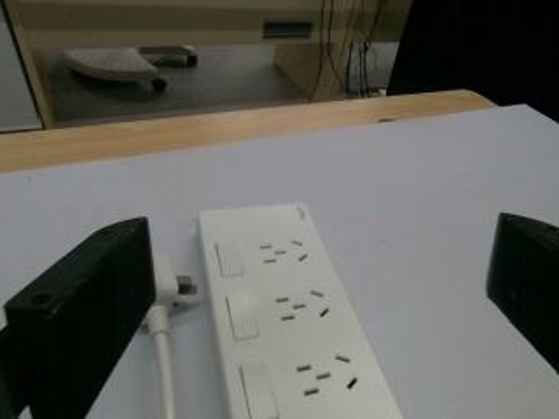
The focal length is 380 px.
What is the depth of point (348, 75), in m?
1.751
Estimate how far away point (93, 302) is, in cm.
7.0
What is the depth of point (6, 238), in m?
0.267
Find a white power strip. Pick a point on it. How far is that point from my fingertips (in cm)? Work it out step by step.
Where the fingertips would meet: at (315, 231), depth ~ 11.2 cm
White power strip: at (301, 372), depth ~ 20.1 cm
Forward = object depth - fingertip depth = 20.1 - 11.2 = 8.9 cm
Right of the fingertips ~ 0.1 cm
Down from the fingertips ~ 8.1 cm
Straight-line distance = sqrt(forward**2 + right**2 + down**2) = sqrt(8.9**2 + 0.1**2 + 8.1**2) = 12.0 cm
